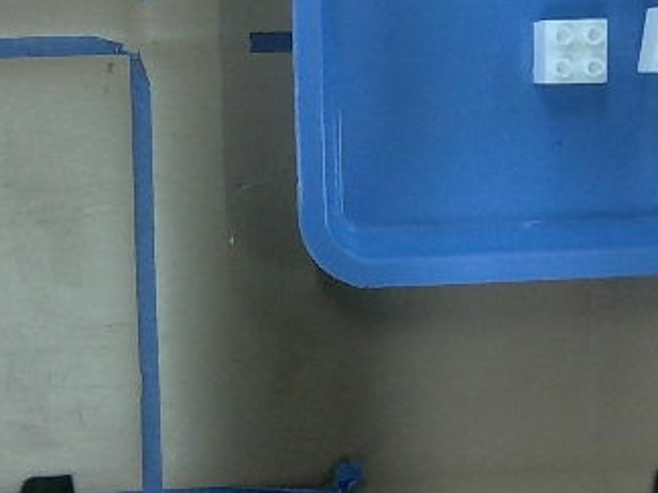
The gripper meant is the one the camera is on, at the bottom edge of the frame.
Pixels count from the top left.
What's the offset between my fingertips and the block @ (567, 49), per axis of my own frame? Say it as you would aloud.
right: one hundred twenty-two millimetres; up: seventy millimetres; forward: three hundred twenty-five millimetres

